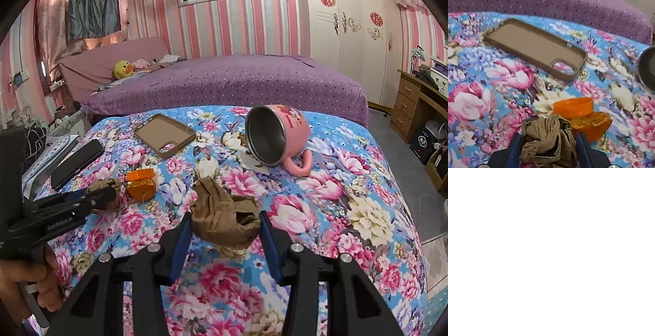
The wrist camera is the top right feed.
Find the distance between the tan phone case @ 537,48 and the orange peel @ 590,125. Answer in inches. 5.6
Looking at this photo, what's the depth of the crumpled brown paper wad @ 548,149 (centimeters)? 10.7
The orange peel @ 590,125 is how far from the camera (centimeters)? 14.5
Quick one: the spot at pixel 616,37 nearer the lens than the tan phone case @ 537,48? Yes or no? no
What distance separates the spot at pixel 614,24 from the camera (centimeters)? 88.4
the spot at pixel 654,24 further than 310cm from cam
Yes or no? no
